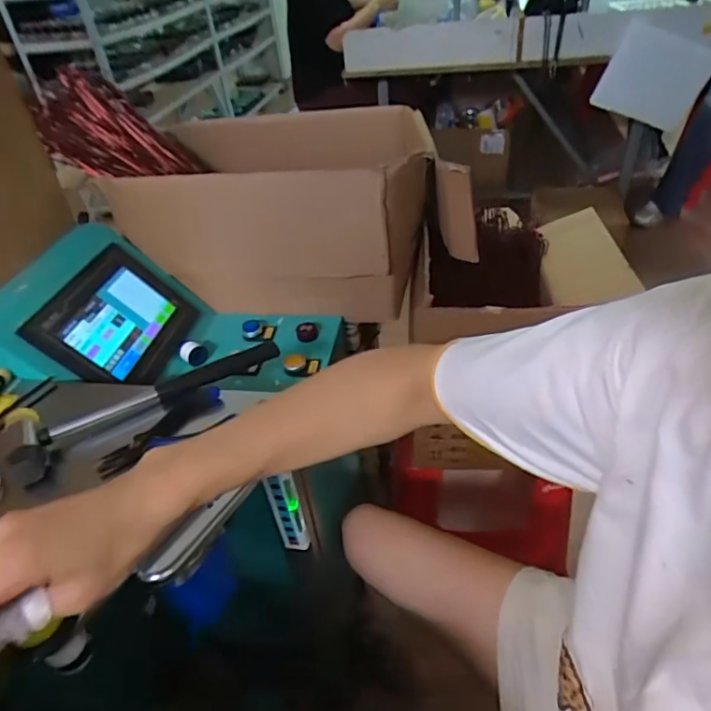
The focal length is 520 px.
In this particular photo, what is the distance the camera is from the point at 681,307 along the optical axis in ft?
0.829

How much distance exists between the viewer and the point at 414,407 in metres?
0.407

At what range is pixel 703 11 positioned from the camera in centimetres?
165.5

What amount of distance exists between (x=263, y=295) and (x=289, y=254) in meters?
0.076

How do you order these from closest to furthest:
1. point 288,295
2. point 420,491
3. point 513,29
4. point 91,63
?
1. point 288,295
2. point 420,491
3. point 513,29
4. point 91,63

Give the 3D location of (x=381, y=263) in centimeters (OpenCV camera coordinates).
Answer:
(3.5, -12.4, 70.4)

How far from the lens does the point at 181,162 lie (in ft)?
2.650

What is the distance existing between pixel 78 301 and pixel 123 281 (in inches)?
3.18

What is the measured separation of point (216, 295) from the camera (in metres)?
0.752

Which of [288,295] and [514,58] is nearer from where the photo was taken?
[288,295]

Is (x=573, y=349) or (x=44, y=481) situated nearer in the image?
(x=573, y=349)

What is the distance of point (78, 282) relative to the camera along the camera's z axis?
630 millimetres

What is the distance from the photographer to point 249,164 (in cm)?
91.6

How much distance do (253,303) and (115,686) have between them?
0.633m

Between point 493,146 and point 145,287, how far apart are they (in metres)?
2.065

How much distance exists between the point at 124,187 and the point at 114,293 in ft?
0.456

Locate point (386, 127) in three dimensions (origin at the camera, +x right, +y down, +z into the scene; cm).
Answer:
(5.0, -36.2, 83.2)

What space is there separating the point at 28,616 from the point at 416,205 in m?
0.591

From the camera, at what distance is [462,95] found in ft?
8.358

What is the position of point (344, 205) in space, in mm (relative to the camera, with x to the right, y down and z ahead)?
(-14, -189, 659)

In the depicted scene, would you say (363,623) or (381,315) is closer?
(381,315)

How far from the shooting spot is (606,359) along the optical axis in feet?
0.925

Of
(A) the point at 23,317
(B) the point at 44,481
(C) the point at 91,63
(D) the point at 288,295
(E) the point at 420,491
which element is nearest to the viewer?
(B) the point at 44,481
